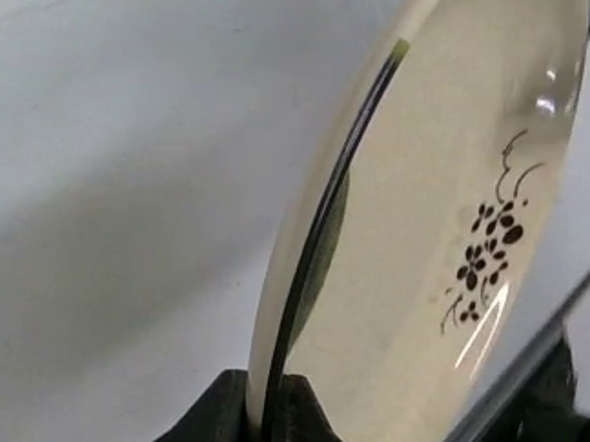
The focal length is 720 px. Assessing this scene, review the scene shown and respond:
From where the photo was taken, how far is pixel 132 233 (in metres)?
0.339

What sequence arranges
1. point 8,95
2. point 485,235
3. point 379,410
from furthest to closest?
point 8,95 → point 485,235 → point 379,410

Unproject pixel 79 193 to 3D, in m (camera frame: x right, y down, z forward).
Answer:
(-0.095, -0.012, 0.319)

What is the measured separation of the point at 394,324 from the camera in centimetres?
20.3

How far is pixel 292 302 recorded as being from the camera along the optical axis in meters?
0.110

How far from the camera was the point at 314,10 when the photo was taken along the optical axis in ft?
1.370

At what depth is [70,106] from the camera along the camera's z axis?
0.315 metres

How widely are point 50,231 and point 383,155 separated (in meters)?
0.188

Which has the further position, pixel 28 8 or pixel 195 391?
pixel 195 391

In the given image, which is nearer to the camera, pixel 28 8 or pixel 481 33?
pixel 481 33

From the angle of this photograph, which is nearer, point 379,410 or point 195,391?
point 379,410

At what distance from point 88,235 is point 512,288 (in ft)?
0.614

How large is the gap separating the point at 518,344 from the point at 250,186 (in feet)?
1.144

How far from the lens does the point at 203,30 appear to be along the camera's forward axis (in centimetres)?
36.4

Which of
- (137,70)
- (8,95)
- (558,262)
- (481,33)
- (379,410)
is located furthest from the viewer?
(558,262)

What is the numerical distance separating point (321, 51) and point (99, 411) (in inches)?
9.26

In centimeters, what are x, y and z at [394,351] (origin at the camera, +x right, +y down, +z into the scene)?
(2.9, 3.8, 20.5)

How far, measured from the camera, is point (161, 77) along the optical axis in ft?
1.139

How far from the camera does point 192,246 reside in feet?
1.198

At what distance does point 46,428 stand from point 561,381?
530 millimetres

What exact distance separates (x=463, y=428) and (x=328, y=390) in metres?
0.439

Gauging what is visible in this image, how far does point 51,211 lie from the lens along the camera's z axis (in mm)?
310

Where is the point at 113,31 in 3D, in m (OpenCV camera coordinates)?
(-0.081, -0.083, 0.328)
